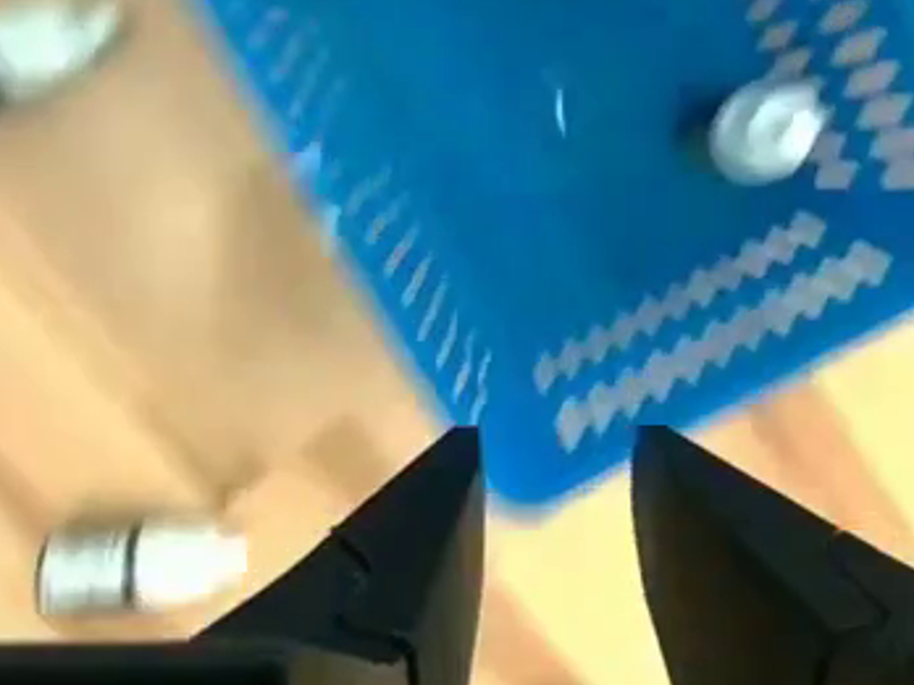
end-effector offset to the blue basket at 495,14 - 0.4 inches left, 2.1 inches up, 4.5 inches forward
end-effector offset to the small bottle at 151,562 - 3.7 inches left, 2.7 inches down, 3.0 inches forward
